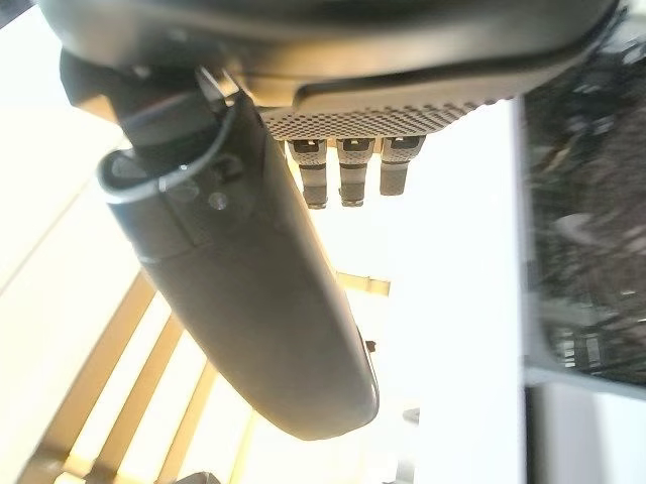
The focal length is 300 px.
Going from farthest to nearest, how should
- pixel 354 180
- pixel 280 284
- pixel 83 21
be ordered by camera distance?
pixel 354 180
pixel 280 284
pixel 83 21

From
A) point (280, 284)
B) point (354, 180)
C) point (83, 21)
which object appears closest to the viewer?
point (83, 21)

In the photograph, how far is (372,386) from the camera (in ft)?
0.314

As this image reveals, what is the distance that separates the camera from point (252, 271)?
5.9 cm

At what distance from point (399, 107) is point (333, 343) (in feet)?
0.185

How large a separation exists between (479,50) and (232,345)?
70 millimetres

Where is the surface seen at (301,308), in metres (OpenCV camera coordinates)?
(-0.005, 0.012, 0.067)

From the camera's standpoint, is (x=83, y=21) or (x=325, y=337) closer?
(x=83, y=21)

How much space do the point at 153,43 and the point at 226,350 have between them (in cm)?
5.6

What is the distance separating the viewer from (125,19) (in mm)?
41

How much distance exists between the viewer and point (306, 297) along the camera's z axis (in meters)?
0.067

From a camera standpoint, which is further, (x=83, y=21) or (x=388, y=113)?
(x=388, y=113)

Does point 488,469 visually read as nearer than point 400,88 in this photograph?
No

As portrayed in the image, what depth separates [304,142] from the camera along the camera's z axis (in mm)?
118

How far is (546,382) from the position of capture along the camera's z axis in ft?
0.775

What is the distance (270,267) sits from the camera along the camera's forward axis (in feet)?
0.197

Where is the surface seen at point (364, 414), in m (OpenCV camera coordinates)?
(0.013, 0.051, 0.096)

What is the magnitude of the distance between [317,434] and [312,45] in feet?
0.330

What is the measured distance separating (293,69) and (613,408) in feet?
1.064

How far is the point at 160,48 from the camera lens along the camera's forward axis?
44mm

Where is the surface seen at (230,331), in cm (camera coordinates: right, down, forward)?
(-1.9, 1.6, 6.4)

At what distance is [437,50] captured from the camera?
0.155 feet

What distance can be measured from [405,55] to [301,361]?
0.065m
